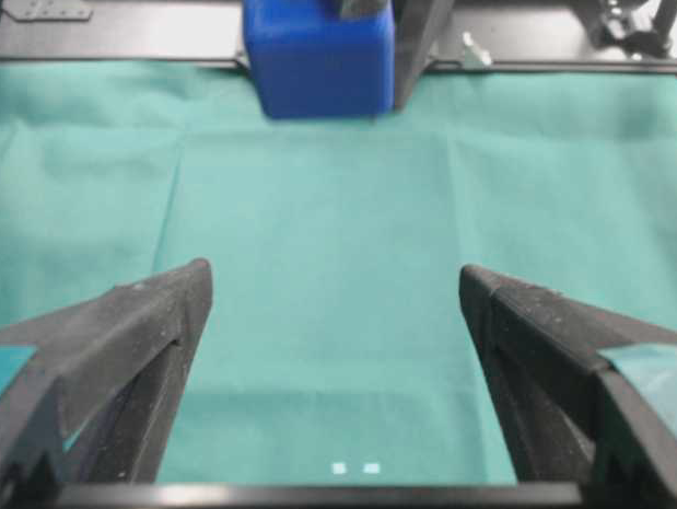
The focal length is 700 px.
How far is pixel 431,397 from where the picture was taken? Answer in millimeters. Around 466 millimeters.
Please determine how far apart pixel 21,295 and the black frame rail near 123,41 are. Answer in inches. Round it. I'd say 13 inches.
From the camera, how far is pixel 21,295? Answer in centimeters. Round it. Approximately 51 centimeters.
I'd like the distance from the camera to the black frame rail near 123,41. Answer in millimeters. Close to 711 millimeters.
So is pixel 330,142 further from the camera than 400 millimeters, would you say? yep
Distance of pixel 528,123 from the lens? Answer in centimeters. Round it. Looks like 64 centimeters.
